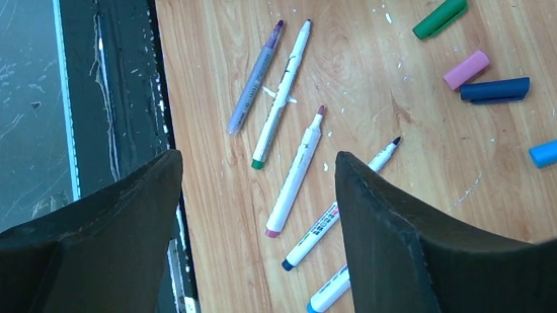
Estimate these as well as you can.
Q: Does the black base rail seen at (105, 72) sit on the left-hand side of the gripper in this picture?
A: yes
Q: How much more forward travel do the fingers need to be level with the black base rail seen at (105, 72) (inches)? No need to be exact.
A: 8
